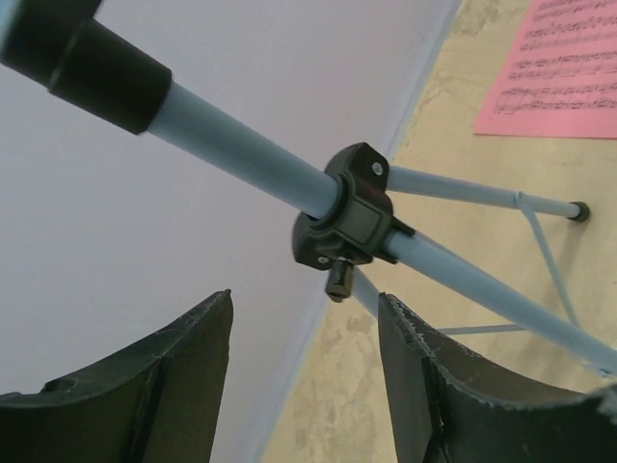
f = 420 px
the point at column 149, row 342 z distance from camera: 0.099 m
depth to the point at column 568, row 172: 0.420 m
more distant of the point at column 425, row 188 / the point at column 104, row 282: The point at column 104, row 282
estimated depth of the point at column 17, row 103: 0.432 m
